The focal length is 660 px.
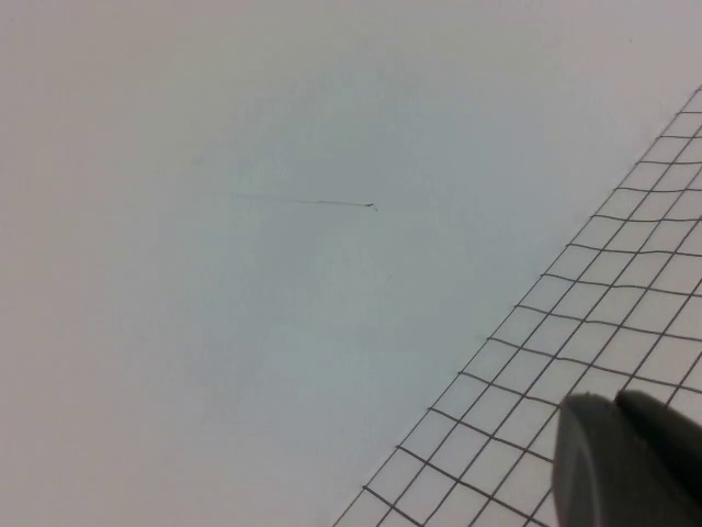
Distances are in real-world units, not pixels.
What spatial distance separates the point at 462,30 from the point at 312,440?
1.314ft

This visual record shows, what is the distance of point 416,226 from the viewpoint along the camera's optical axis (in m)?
0.614

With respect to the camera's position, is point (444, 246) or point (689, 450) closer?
point (689, 450)

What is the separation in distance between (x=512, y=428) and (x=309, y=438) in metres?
0.182

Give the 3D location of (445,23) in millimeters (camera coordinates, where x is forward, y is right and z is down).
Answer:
(613, 91, -229)

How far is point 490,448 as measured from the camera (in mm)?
586

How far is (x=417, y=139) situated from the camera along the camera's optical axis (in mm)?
606

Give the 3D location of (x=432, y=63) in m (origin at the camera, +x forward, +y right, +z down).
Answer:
(0.608, 0.079, -0.191)

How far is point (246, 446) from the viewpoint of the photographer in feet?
1.723

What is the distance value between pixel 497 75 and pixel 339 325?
0.982ft

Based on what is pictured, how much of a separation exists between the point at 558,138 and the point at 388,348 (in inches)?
12.17

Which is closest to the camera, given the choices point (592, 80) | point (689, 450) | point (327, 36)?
point (689, 450)

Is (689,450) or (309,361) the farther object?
(309,361)

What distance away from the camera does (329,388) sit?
1.873 feet

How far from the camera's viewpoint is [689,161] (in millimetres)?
777

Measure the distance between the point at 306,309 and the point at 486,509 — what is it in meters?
0.218

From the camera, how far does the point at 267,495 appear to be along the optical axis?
1.776 ft

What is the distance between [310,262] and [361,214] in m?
0.066

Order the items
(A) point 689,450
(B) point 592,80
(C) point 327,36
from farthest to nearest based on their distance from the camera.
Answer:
1. (B) point 592,80
2. (C) point 327,36
3. (A) point 689,450

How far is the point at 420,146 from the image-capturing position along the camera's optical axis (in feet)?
1.997

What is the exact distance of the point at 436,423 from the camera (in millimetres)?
635

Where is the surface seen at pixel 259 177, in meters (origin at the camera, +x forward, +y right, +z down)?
(0.514, -0.068, -0.074)
